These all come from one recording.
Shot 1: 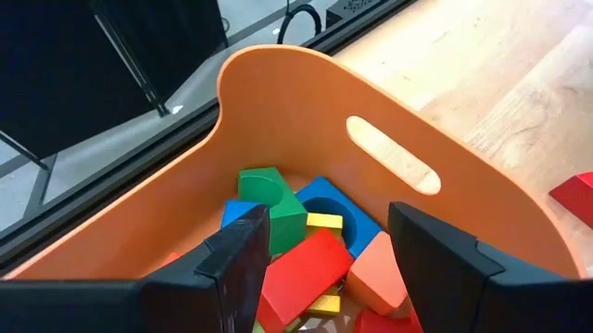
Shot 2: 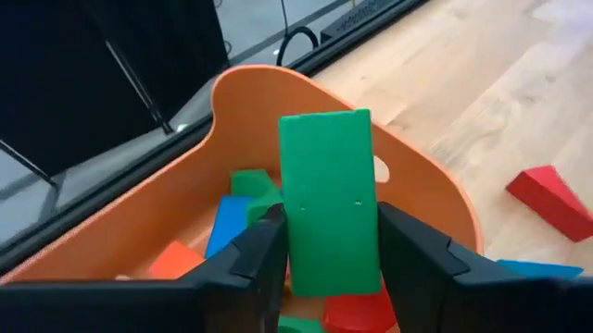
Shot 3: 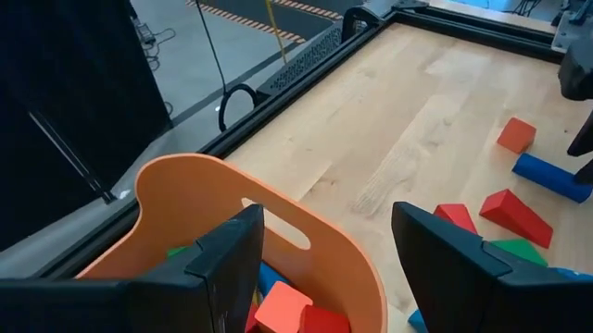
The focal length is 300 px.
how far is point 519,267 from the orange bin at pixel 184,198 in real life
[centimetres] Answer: 21.6
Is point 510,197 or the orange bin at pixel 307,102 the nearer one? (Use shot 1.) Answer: point 510,197
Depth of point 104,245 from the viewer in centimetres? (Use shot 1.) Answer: 17.4
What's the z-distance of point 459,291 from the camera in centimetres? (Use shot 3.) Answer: 6.7
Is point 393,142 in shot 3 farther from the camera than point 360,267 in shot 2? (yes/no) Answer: yes
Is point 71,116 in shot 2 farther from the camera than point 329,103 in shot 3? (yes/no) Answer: yes
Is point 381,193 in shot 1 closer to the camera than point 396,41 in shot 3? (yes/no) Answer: yes
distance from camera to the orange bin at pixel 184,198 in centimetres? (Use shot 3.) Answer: 23.1
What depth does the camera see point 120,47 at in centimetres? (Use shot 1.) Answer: 109.8
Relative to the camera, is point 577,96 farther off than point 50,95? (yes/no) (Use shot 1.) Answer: no
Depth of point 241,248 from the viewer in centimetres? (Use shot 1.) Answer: 7.6
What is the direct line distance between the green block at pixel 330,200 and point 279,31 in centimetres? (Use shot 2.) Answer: 200.0
